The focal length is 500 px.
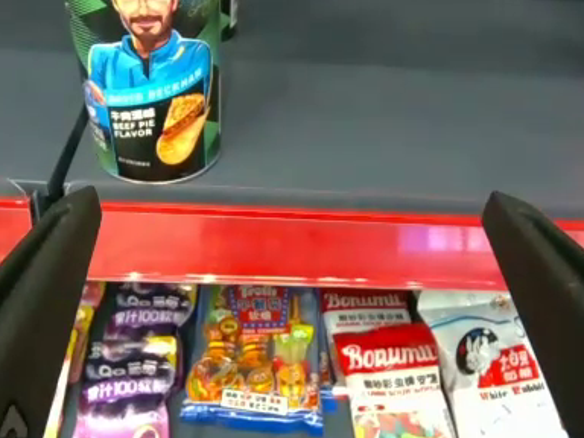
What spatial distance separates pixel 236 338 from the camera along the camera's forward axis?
0.611 metres

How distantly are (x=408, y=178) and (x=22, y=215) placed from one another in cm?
20.0

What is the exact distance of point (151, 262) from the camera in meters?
0.247

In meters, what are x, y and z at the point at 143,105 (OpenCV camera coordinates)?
(-0.066, -0.050, 0.216)

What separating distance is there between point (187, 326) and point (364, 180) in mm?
436

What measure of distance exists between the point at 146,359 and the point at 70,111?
1.293ft

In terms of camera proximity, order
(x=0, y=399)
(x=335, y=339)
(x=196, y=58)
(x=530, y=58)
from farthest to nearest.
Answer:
1. (x=335, y=339)
2. (x=530, y=58)
3. (x=196, y=58)
4. (x=0, y=399)

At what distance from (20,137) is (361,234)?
191 millimetres

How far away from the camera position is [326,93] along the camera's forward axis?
0.328m

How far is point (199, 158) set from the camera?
0.814 feet

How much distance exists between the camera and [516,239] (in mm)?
119

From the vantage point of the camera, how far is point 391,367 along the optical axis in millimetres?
603

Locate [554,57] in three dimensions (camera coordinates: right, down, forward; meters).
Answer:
(0.201, -0.125, 0.401)

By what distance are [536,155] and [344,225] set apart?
0.133m

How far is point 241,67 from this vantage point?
1.122ft

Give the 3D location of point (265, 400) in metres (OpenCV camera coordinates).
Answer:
(-0.032, 0.208, 0.567)

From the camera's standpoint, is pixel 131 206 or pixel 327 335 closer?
pixel 131 206

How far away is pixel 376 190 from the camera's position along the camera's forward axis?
25.9cm

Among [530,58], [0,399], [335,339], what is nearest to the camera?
[0,399]

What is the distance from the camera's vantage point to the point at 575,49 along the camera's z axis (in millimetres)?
413

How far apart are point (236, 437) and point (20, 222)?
40.3cm

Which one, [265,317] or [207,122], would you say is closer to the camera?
[207,122]

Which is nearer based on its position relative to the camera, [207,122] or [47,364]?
[47,364]
